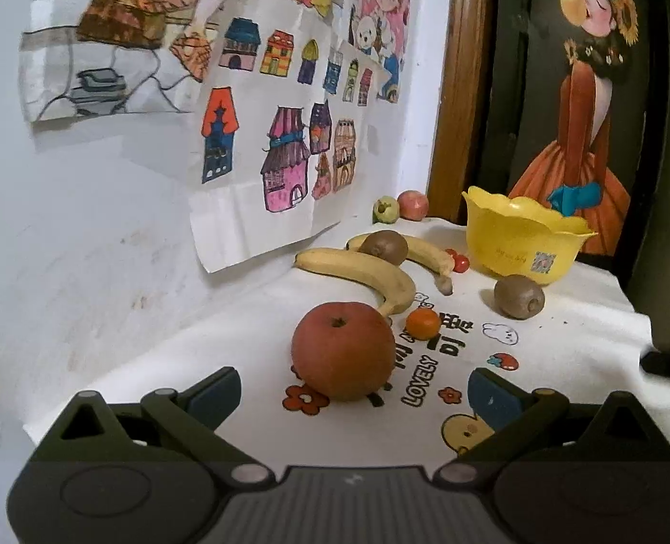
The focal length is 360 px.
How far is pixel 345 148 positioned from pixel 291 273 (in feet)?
0.658

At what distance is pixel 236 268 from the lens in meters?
0.337

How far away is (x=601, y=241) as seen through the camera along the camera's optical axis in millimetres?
1018

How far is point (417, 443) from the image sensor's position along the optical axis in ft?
0.651

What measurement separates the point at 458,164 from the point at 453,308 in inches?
17.75

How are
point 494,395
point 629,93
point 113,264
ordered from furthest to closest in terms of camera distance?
point 629,93
point 113,264
point 494,395

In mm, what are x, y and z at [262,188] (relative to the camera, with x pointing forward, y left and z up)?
(341, 72, 83)

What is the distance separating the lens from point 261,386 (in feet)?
0.767

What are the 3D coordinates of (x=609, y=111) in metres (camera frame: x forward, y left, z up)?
(0.825, -0.897, 0.547)

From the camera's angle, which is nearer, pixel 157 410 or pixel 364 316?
pixel 157 410

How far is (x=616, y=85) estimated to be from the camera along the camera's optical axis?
0.788m

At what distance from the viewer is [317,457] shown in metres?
0.184

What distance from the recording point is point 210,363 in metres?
0.248

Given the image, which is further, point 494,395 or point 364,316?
point 364,316

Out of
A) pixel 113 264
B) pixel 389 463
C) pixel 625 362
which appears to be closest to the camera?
pixel 389 463

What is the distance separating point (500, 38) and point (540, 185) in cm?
45.7

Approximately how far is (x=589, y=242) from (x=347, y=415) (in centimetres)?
120.9

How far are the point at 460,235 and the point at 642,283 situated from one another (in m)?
1.295

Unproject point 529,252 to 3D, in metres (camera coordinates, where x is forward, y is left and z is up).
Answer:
(0.407, -0.249, 0.027)

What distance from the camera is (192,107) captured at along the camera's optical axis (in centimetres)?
23.5

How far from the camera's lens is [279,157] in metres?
0.350

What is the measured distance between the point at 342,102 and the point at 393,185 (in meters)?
0.330

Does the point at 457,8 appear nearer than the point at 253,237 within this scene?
No
